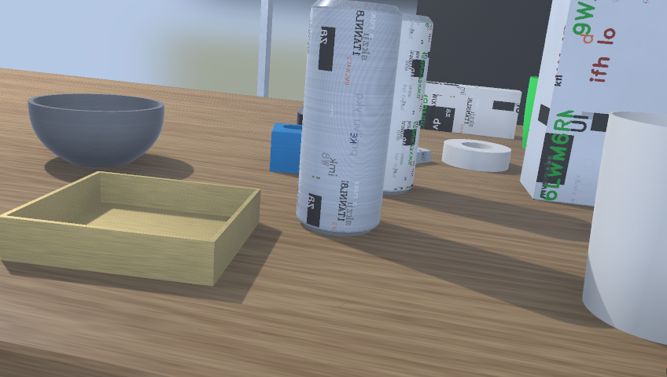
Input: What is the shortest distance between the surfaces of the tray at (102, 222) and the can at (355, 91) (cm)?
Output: about 2 cm
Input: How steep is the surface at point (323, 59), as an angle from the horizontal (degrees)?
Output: about 90 degrees
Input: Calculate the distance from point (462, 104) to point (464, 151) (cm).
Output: about 23 cm
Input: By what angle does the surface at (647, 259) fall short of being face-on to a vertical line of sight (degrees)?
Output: about 86 degrees
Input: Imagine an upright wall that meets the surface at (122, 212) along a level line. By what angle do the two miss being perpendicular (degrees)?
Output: about 0 degrees
